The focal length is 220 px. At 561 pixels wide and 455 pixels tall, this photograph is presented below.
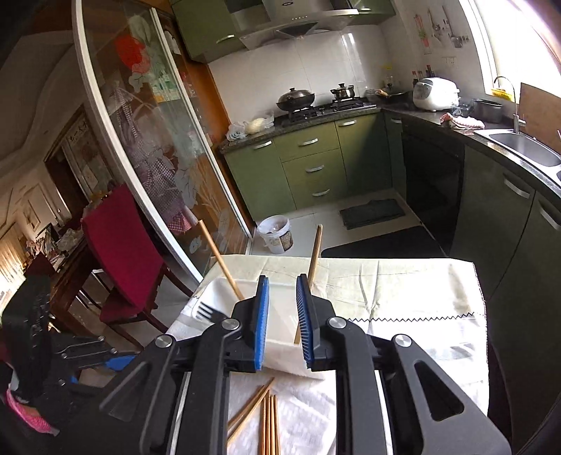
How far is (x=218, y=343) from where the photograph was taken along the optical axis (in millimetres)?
67

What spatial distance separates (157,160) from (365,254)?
4.282 ft

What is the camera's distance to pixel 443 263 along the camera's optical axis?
1.037 feet

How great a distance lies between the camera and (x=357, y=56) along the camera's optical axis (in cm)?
142.7

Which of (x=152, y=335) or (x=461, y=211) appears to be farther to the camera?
(x=152, y=335)

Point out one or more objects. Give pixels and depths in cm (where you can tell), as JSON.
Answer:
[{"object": "glass sliding door", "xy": [158, 158]}, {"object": "red chair", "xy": [123, 245], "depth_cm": 88.1}, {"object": "fork", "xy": [207, 312]}]

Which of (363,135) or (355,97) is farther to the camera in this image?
(355,97)

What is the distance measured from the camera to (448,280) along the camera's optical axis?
28.4 cm

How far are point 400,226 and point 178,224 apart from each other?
142.0 cm

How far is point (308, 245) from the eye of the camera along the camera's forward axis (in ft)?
5.19

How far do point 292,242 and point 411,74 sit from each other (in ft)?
5.77

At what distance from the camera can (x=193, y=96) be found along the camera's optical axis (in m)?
1.27

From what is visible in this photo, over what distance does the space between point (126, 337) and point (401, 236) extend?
204.3 centimetres

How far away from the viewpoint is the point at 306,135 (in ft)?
4.77

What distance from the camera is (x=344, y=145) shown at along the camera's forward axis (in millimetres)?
1480

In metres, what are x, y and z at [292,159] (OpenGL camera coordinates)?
(0.111, 0.542, -1.577)

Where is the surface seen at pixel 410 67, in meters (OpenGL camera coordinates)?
(1.093, 1.361, -1.143)

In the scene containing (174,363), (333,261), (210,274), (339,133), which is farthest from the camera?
(339,133)
